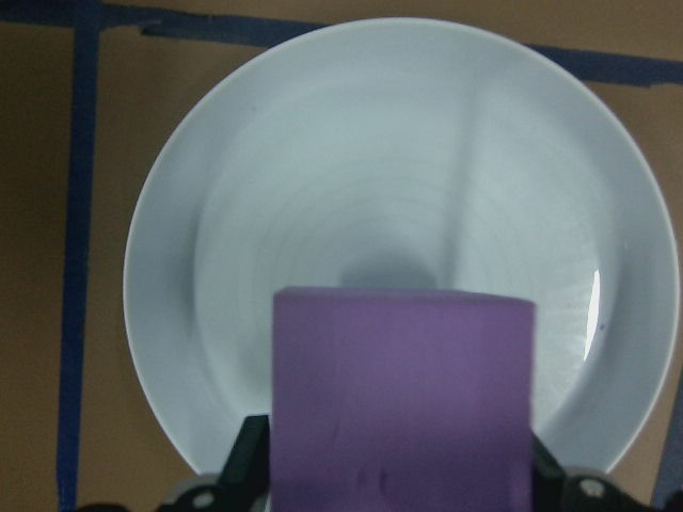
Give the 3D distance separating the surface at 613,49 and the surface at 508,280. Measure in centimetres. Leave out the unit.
8.7

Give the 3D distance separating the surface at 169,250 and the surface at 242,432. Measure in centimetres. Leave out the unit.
7.6

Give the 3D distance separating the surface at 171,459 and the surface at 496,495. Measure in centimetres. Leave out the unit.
14.2

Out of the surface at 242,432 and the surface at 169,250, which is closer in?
surface at 242,432

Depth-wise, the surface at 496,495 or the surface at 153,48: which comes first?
surface at 496,495

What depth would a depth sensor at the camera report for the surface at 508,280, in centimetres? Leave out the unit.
18.0

